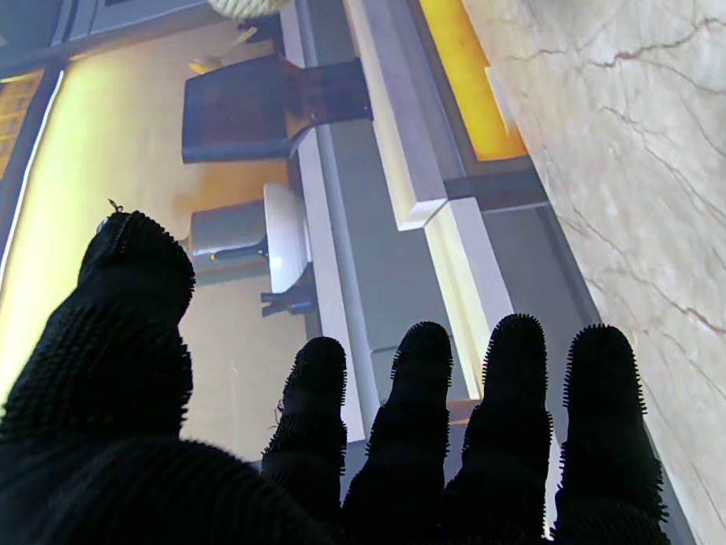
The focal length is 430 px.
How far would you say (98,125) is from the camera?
2.035 feet

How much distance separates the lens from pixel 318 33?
25.57 inches

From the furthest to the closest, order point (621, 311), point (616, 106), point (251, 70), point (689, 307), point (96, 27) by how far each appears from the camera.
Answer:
1. point (96, 27)
2. point (251, 70)
3. point (621, 311)
4. point (616, 106)
5. point (689, 307)

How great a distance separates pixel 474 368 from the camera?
40.9 centimetres

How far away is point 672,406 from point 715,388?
2.73 inches

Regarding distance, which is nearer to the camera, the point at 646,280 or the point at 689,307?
the point at 689,307

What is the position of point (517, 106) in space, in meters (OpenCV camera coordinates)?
(0.192, -0.205, 0.528)

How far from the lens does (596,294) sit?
428 millimetres

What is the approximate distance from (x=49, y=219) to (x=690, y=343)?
0.679m

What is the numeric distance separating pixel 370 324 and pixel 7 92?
26.95 inches

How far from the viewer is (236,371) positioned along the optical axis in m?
0.429

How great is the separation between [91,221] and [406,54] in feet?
1.533

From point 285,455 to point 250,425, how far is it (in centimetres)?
31.4

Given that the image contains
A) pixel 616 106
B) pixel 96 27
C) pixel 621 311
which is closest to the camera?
pixel 616 106

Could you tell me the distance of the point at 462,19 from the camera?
2.102 ft

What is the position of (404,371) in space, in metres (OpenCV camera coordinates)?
(0.013, 0.031, 0.133)

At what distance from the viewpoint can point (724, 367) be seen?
0.856ft

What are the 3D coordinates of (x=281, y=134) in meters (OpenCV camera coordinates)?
(-0.104, -0.177, 0.568)

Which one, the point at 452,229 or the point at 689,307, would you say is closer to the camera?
the point at 689,307

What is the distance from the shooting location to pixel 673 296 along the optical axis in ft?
0.983

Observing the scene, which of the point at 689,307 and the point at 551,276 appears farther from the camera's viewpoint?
the point at 551,276

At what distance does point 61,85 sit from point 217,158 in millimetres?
326

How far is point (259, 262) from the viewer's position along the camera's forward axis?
19.05 inches
